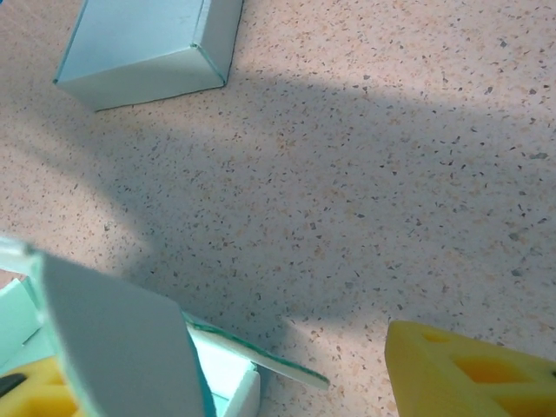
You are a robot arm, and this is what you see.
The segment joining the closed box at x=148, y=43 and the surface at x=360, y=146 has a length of 0.178 m.
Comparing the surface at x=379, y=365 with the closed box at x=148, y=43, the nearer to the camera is the surface at x=379, y=365.
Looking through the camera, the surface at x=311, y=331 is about 0.182 m away.
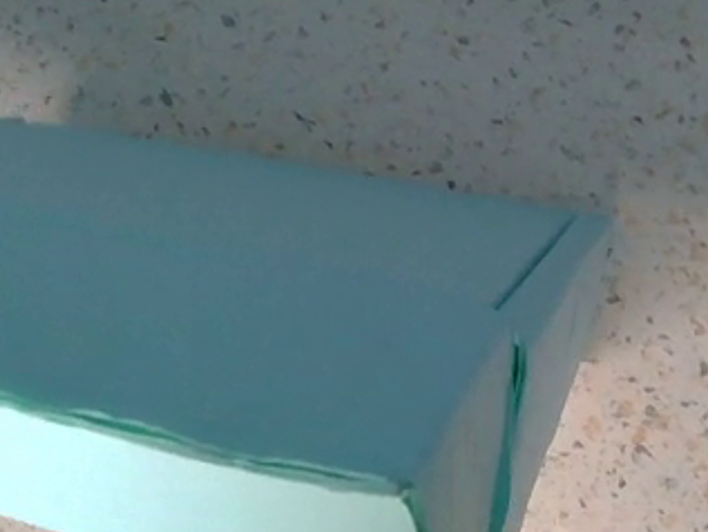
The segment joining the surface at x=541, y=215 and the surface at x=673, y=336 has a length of 0.043 m.
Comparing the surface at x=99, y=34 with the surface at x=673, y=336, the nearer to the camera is the surface at x=673, y=336.
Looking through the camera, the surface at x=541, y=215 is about 0.193 m away.
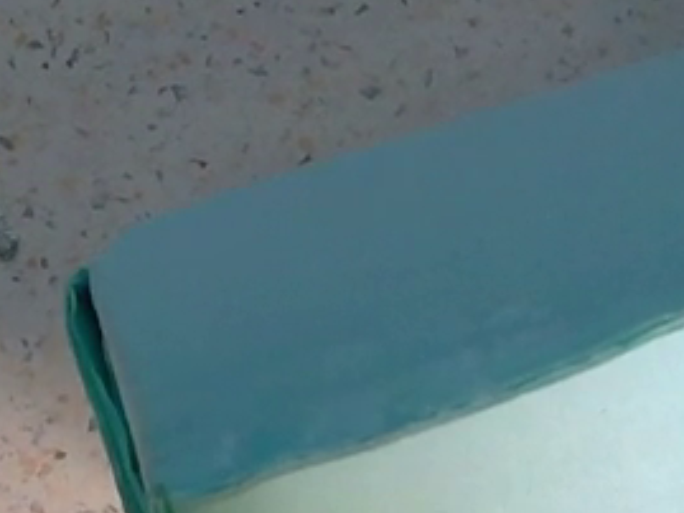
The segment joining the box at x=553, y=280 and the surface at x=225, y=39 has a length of 0.123 m.
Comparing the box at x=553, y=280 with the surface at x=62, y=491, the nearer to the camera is the box at x=553, y=280.
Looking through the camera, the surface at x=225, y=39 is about 0.203 m away.
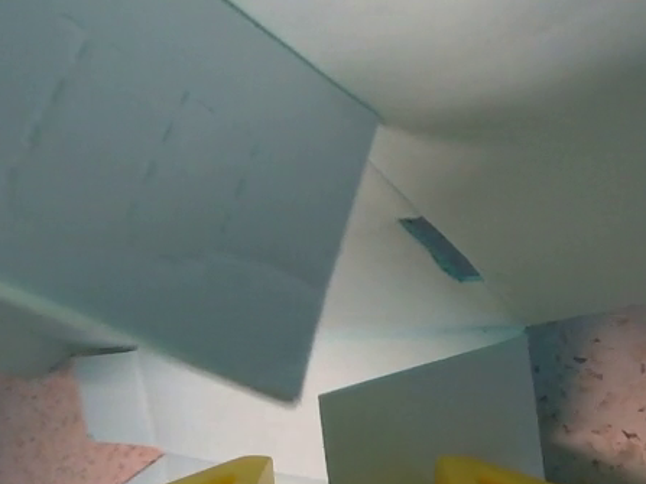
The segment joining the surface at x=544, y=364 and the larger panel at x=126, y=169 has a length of 0.101 m.
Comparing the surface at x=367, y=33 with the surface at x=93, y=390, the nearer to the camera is the surface at x=367, y=33.
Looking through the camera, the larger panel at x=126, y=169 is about 0.062 m away.
